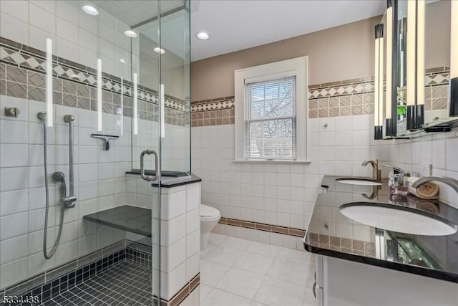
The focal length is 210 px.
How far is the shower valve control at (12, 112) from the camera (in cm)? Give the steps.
Edges: (4, 111), (19, 112)
Physical size ≈ 10.0 cm
Apparent size = √((19 − 4)² + (112 − 111)²) = 15 px
Distance from the camera = focal length × physical size / apparent size = 210 × 10.0 / 15 = 140.0 cm
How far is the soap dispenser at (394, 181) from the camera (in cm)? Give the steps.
Edges: (393, 165), (402, 195)
Physical size ≈ 19.8 cm
Apparent size = √((402 − 393)² + (195 − 165)²) = 31 px
Distance from the camera = focal length × physical size / apparent size = 210 × 19.8 / 31 = 134.1 cm
